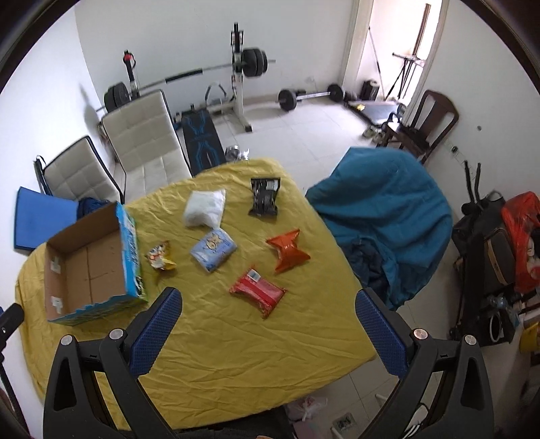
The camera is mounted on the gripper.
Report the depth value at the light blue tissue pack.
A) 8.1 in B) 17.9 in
B) 17.9 in
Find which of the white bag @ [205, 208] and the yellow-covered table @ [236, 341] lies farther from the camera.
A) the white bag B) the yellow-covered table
A) the white bag
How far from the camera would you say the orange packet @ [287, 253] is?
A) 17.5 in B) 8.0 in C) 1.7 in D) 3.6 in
A) 17.5 in
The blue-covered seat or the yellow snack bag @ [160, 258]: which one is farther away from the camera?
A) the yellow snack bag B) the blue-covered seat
B) the blue-covered seat
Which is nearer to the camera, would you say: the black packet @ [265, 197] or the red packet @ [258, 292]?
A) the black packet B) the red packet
B) the red packet
